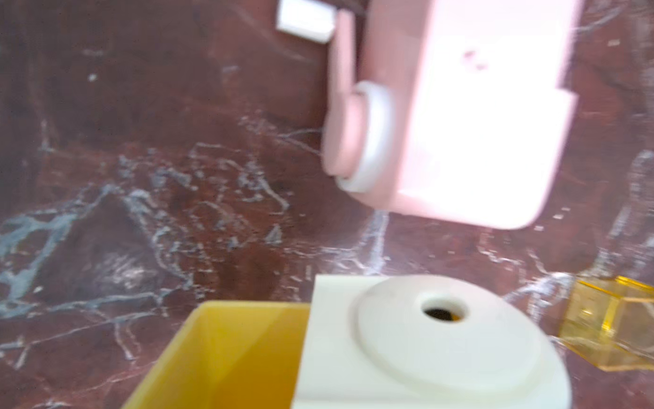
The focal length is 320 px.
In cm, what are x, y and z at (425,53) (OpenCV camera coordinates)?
(2.7, -3.8, 8.7)

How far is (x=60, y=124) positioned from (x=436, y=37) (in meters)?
0.124

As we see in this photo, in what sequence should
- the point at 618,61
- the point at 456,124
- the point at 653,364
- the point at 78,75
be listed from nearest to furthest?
the point at 456,124 → the point at 78,75 → the point at 618,61 → the point at 653,364

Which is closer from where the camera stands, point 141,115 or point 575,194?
point 141,115

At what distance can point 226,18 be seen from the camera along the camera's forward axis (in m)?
0.123

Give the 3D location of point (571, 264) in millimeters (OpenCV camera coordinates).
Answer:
(159, 37, 195)

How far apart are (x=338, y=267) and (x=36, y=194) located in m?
0.116

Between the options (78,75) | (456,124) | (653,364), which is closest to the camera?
(456,124)

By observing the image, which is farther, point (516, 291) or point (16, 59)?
point (516, 291)

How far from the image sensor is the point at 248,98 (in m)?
0.129

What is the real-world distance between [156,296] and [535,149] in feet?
0.491

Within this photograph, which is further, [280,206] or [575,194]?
[575,194]

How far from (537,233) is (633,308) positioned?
12.5 cm

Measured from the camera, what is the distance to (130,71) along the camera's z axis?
4.63 inches

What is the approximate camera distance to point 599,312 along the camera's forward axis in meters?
0.210

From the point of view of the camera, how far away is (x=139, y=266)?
128mm

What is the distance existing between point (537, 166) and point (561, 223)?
113 mm

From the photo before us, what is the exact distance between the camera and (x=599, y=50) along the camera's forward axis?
173mm

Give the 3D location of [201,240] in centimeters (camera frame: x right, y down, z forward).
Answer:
(-5.1, 1.4, 13.2)

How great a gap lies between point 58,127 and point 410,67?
11.7cm

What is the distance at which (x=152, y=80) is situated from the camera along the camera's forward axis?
12.0 cm

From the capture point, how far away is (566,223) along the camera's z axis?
0.188 metres

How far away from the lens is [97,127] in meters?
0.117
